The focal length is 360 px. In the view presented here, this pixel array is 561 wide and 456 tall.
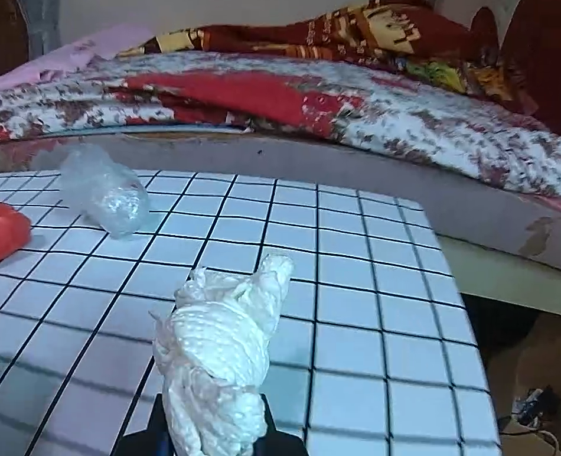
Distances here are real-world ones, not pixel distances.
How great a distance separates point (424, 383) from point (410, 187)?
321 mm

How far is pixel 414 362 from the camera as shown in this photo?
8.03 inches

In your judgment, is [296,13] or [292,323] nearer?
[292,323]

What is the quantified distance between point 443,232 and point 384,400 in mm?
380

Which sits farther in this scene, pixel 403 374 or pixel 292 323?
pixel 292 323

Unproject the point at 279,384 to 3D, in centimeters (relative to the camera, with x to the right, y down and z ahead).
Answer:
(0.1, 8.4, 18.3)

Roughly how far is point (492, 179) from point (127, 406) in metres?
0.507

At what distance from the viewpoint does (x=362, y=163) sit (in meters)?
0.454

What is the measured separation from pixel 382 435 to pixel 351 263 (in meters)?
0.147

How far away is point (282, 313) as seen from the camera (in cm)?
23.0

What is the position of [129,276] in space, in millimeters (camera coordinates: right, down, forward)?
(-110, 34, 248)

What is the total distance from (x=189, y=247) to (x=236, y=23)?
5.725 ft

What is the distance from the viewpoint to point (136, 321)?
21.1cm

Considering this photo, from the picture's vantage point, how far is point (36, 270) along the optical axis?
0.244m

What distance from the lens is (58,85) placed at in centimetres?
44.6

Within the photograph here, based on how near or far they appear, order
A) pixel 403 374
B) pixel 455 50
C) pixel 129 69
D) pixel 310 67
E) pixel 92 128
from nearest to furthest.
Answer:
pixel 403 374 → pixel 92 128 → pixel 129 69 → pixel 310 67 → pixel 455 50

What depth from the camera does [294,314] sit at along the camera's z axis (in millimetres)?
231

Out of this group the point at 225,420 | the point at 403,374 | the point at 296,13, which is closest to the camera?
the point at 225,420

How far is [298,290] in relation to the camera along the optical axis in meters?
0.252

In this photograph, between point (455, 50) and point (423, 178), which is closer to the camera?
point (423, 178)

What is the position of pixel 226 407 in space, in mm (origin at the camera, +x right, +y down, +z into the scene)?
(-14, 48, 88)

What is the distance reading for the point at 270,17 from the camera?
163.3cm

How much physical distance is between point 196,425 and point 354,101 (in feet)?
1.530
